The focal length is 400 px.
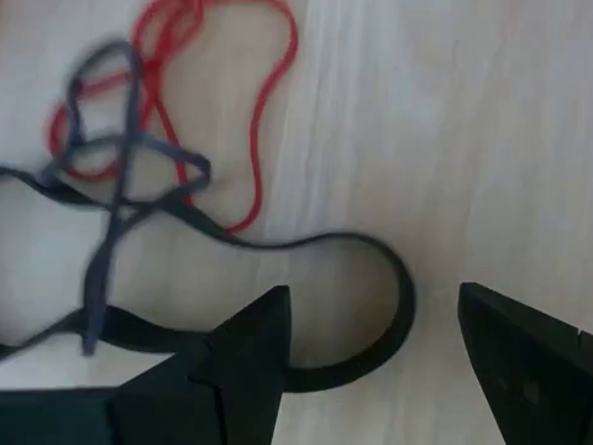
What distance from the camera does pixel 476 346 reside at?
0.299 ft

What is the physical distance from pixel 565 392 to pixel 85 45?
157mm

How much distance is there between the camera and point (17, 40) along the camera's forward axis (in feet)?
0.452

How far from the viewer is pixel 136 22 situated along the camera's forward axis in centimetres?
13.2

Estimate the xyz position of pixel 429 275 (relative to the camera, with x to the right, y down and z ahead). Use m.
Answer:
(0.040, 0.016, 0.116)

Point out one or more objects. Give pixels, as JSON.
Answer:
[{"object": "wide black band", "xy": [405, 304]}]

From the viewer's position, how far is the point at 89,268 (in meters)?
0.132

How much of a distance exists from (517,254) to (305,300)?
6.5 cm

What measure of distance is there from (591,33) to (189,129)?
125mm

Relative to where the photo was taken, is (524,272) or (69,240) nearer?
(524,272)

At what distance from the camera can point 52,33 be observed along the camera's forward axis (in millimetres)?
136

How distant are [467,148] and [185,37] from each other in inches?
3.70

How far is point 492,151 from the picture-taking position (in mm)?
114

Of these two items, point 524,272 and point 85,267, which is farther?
point 85,267

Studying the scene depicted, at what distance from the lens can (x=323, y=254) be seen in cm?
12.1

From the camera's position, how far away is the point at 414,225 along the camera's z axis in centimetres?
11.7

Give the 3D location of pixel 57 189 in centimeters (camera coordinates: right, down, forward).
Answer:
(-7.3, -1.0, 13.1)
